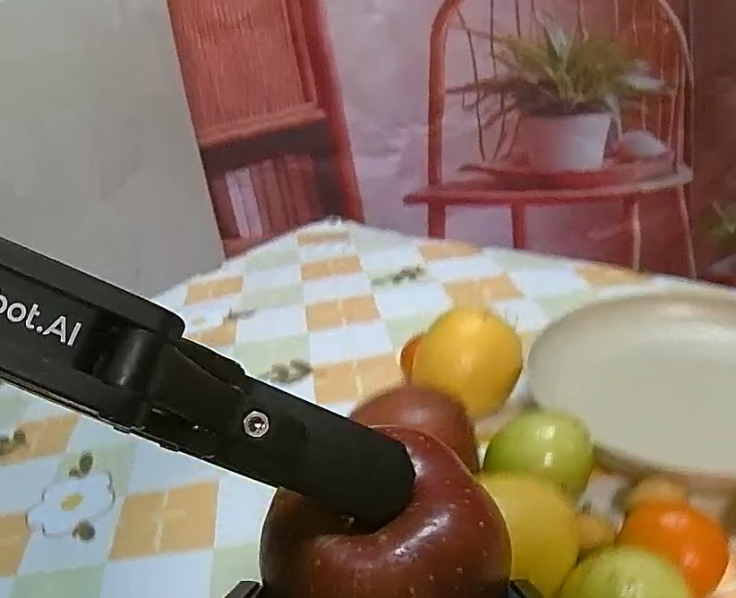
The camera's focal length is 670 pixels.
As the crow flies, the surface at (x=138, y=236) to the surface at (x=196, y=584) is 111.5 centimetres.
Looking at the surface at (x=600, y=586) and the surface at (x=70, y=162), what sits nearer the lens is the surface at (x=600, y=586).
The estimated depth of the surface at (x=138, y=236) from the camera is 128.3 centimetres.
Relative to the surface at (x=219, y=377), the surface at (x=196, y=584) is further back by 15.3 centimetres.
